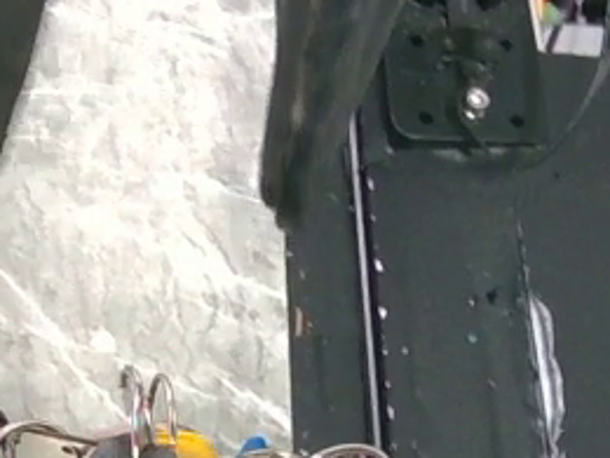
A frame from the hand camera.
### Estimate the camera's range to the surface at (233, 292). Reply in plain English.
In camera coordinates, the surface at (233, 292) has a depth of 369 millimetres.

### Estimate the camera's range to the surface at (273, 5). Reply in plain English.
In camera coordinates, the surface at (273, 5) has a depth of 439 millimetres.

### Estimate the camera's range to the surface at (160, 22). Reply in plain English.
In camera coordinates, the surface at (160, 22) has a depth of 424 millimetres.

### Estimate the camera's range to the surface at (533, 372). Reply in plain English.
In camera coordinates, the surface at (533, 372) has a depth of 373 millimetres.

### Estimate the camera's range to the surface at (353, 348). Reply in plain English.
In camera coordinates, the surface at (353, 348) has a depth of 369 millimetres.

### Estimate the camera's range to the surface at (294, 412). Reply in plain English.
In camera coordinates, the surface at (294, 412) has a depth of 353 millimetres.

